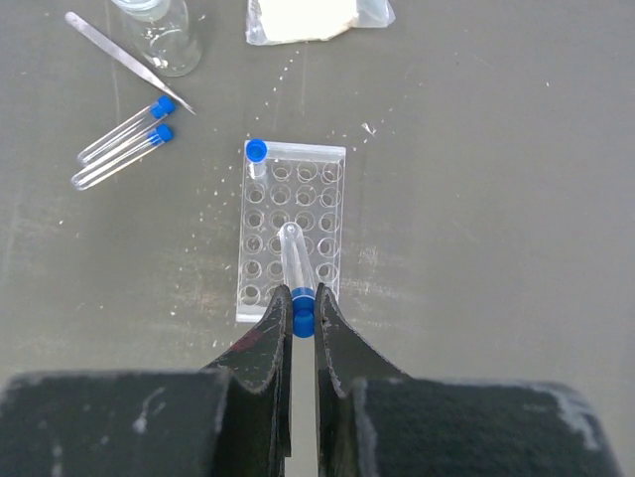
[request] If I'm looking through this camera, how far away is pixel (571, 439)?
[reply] 3.1 cm
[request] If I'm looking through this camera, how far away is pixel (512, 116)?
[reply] 34.3 cm
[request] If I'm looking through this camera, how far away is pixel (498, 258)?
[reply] 34.3 cm
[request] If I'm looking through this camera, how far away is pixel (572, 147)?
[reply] 35.0 cm
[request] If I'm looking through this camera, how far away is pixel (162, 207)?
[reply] 31.0 cm
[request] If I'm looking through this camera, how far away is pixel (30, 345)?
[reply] 30.0 cm
